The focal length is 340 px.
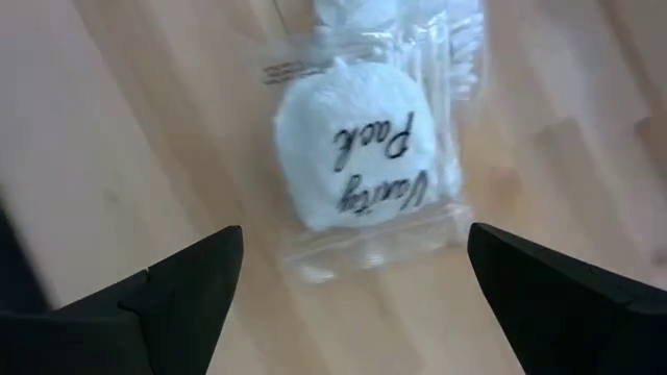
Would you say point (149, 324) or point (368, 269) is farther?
point (368, 269)

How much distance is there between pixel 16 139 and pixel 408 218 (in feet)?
0.619

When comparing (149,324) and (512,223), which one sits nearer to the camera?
(149,324)

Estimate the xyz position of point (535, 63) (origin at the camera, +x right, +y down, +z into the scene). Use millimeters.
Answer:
(110, -68, 184)

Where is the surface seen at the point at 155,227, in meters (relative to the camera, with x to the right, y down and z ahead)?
(-0.084, 0.019, 0.160)

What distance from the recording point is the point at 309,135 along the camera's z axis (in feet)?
0.458

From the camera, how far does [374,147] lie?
14.6 centimetres

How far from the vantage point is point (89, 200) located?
6.21 inches

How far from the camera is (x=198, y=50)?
16.5 cm

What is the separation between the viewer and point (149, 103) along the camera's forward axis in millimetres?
162

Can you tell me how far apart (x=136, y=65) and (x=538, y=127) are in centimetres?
20.8

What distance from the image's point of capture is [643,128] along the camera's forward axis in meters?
0.189

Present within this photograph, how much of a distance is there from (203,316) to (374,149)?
3.73 inches

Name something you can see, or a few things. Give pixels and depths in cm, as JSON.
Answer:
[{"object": "packet", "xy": [365, 147], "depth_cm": 14.5}]

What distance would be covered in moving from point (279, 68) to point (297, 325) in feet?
0.416

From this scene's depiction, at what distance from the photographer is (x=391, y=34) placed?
5.78 inches

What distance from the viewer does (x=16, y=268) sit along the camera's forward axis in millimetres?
152

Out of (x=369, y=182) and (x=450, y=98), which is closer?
(x=369, y=182)
